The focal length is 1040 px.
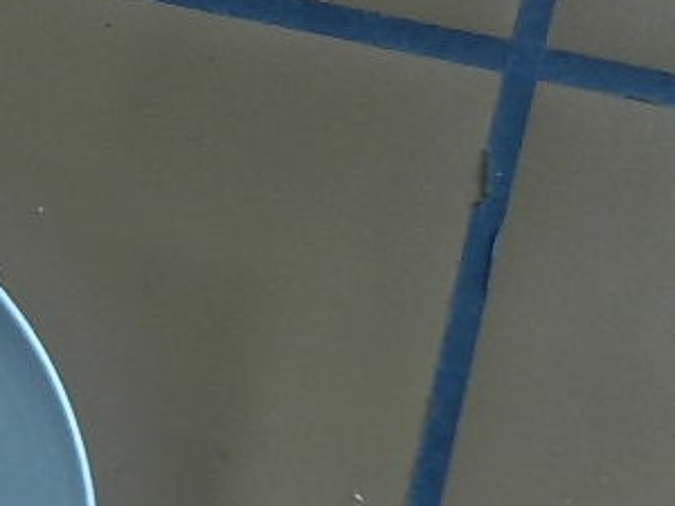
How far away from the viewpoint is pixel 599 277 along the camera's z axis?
327 mm

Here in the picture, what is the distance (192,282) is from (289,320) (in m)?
0.032

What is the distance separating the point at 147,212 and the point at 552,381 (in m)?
0.134

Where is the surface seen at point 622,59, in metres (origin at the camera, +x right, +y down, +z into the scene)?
(0.085, -0.059, 0.324)

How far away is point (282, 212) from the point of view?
32.2 centimetres

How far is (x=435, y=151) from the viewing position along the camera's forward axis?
32.3 centimetres

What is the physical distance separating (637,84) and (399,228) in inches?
3.27

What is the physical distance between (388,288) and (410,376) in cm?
2.8

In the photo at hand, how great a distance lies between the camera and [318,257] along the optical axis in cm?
32.4

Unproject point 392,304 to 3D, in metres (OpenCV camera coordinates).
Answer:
(0.017, 0.016, 0.325)

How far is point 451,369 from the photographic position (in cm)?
32.7

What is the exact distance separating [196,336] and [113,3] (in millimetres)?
108

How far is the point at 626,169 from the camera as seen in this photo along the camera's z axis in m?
0.325

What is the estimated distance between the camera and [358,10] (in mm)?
320

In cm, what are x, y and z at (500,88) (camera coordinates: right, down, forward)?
(4.9, -5.0, 32.3)

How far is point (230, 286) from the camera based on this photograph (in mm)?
323

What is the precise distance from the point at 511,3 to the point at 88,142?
13.7 centimetres

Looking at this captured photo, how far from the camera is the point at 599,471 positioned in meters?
0.330
